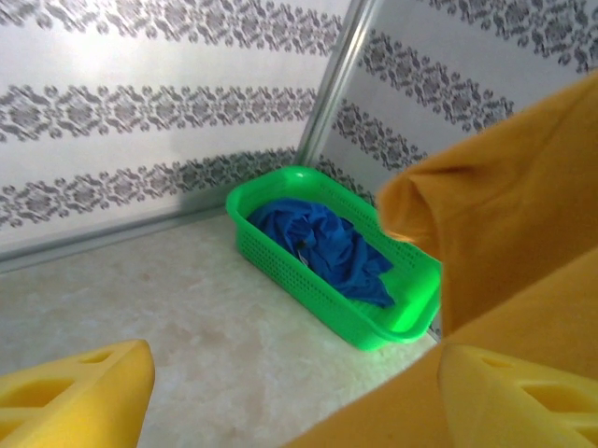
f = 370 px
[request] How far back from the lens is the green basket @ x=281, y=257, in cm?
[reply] around 55.0 cm
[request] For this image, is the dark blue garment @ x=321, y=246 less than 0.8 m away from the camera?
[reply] yes
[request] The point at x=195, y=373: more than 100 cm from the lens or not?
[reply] no
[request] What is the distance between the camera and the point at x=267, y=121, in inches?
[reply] around 27.8 in
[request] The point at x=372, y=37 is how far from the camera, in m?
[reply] around 0.663 m
